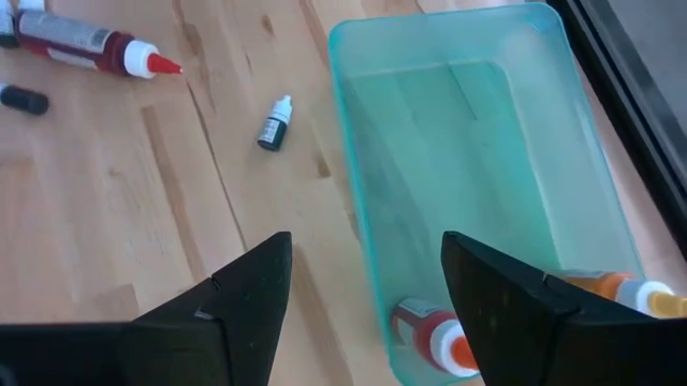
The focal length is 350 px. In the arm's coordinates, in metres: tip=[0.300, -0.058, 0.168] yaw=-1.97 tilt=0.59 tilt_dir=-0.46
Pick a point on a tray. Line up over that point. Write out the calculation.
Tray: at (472, 161)
Going straight down, the gripper lands at: (346, 265)
Offset right in the image ~ 0.115 m
Offset up in the image ~ 0.093 m
Image right, in the arm's axes = (cos(yaw), sin(yaw)) = (cos(-1.97), sin(-1.97)) = (-0.389, -0.921)
Image up, in the arm's axes = (-sin(yaw), cos(yaw)) = (0.921, -0.389)
Move = offset right * image right + offset up * image up = 0.115 * (-0.389, -0.921) + 0.093 * (0.921, -0.389) = (0.041, -0.142) m
Goal = tip + move = (0.300, -0.058) + (0.041, -0.142) = (0.341, -0.200) m
Distance to move = sqrt(0.041**2 + (-0.142)**2) = 0.148 m
Lined up to begin with (within 0.02 m)? 0.148 >= 0.02, so no
